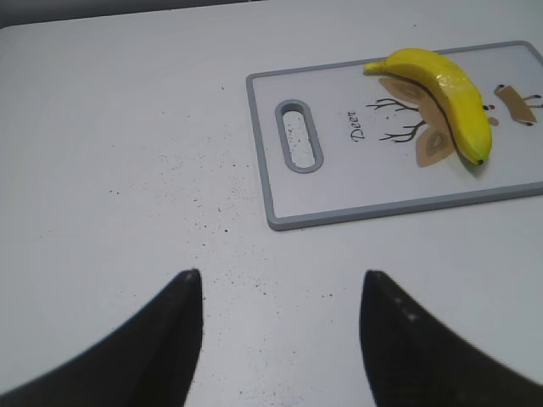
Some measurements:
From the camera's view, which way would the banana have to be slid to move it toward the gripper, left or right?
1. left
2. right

1

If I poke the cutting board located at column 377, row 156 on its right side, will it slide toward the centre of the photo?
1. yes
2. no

1

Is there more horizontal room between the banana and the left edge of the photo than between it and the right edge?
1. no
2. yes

2

